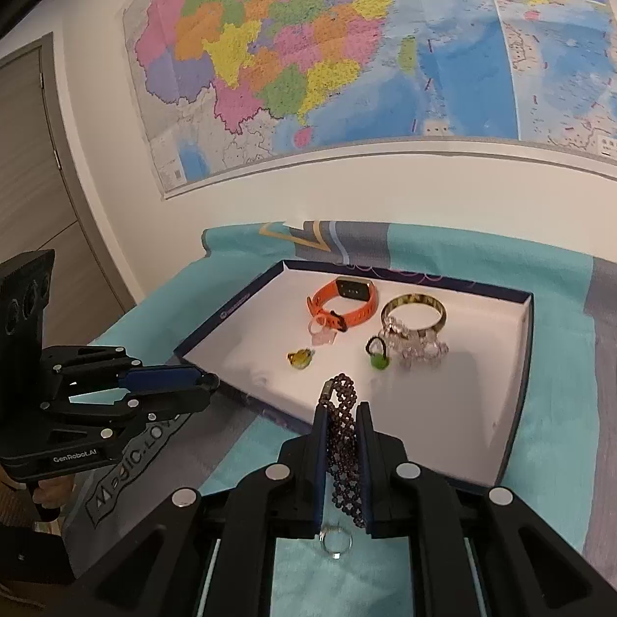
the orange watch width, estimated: 2.7 inches.
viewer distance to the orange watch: 12.6 inches.
